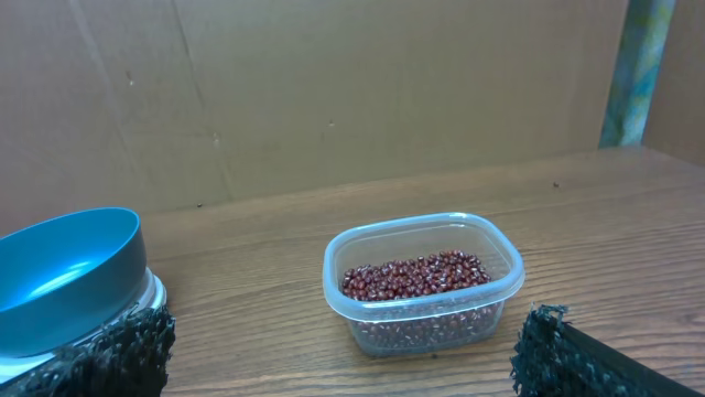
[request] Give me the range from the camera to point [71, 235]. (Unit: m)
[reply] It's roughly 0.396m from the lens.
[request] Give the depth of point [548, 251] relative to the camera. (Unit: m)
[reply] Point [548, 251] sits about 0.397m away.
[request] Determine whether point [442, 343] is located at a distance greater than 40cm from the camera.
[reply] nope
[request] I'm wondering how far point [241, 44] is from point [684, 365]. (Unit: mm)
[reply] My estimate is 596mm.
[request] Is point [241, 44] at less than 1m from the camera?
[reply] yep
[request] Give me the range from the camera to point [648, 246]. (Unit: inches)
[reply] Somewhere near 15.1in.
